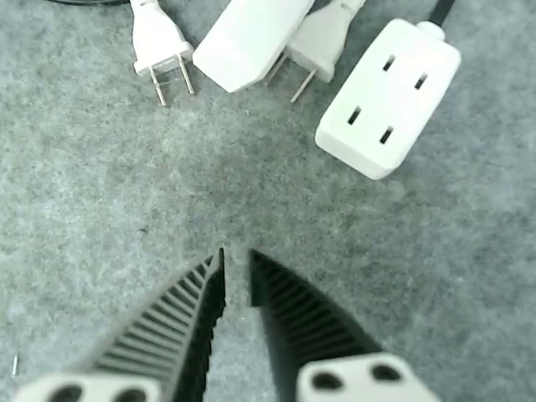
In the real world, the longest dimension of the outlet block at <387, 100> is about 5 centimetres.
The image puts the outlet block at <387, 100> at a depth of 10 centimetres.
